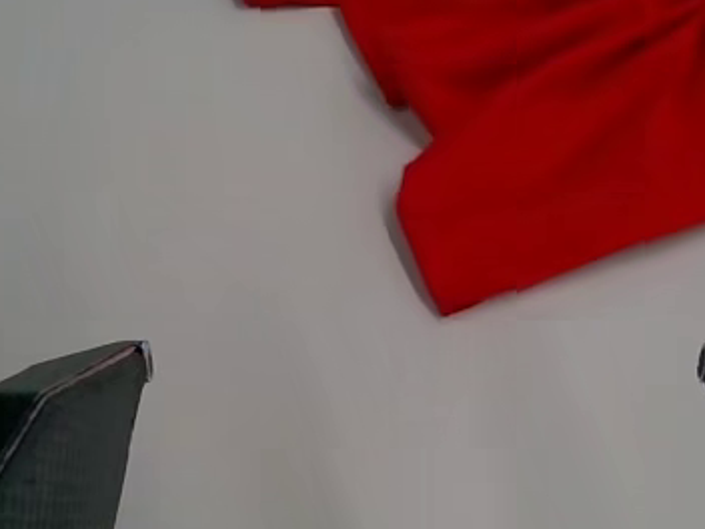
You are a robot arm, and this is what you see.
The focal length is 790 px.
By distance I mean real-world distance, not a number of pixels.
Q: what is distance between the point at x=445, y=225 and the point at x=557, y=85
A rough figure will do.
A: 10 cm
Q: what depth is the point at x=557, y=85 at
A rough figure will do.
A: 31 cm
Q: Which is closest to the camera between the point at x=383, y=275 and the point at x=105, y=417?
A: the point at x=105, y=417
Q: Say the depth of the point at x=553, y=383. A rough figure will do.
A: 21 cm
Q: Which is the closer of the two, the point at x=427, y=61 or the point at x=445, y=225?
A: the point at x=445, y=225
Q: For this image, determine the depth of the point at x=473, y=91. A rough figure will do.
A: 31 cm
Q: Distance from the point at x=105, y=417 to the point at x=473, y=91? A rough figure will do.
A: 25 cm
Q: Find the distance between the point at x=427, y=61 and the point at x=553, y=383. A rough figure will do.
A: 15 cm
